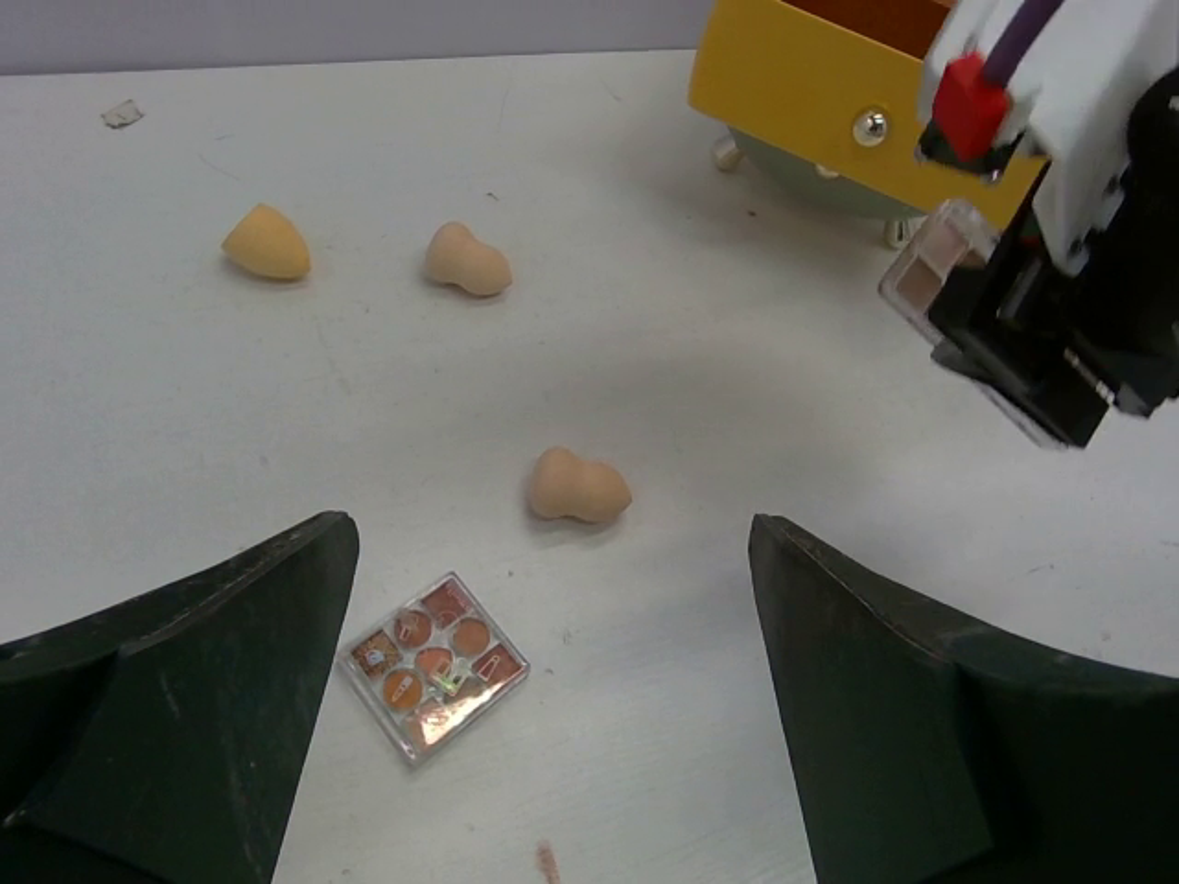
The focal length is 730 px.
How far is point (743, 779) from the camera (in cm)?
35.6
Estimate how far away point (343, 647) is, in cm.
35.2
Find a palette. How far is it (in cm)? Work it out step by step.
Pixel: (435, 663)
Edges: (372, 712), (492, 620)
Span in the image = sqrt((492 - 372)^2 + (712 - 620)^2) = 151 px
True span ≈ 7.1 cm
Depth = focal length * true span / span in the image = 730 * 7.1 / 151 = 34.3 cm
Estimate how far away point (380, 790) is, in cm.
32.6
